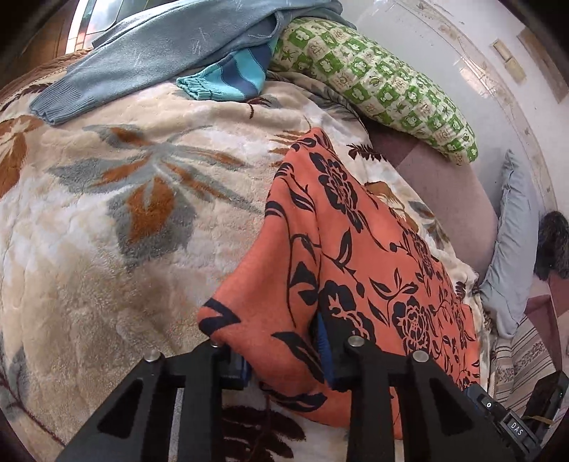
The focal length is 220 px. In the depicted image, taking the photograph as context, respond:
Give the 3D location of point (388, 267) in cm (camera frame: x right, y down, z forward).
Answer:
(9.8, 2.2, 18.7)

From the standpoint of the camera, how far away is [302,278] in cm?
10.2

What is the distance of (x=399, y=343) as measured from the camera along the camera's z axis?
14.9 cm

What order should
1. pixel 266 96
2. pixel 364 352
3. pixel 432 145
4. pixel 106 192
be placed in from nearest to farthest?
pixel 364 352
pixel 106 192
pixel 266 96
pixel 432 145

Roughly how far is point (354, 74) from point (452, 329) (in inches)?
17.78

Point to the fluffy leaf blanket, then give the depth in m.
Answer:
(107, 213), 0.089 m

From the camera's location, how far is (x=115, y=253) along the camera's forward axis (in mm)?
81

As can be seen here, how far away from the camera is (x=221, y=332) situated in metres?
0.074

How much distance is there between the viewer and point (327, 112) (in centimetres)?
34.8

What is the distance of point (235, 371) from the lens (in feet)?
0.228

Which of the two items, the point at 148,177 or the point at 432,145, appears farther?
the point at 432,145

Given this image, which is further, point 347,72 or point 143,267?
point 347,72

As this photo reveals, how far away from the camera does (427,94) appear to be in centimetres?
28.9

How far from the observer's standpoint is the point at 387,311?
158 millimetres

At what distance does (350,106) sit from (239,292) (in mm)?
427

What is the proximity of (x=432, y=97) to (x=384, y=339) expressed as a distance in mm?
462

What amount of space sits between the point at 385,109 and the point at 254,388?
0.459 m

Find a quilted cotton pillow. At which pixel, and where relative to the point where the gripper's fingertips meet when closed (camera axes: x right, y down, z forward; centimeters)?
(384, 85), offset (18.7, -32.8, 16.1)

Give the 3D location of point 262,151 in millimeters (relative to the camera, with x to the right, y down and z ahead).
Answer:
(-22, -94, 205)
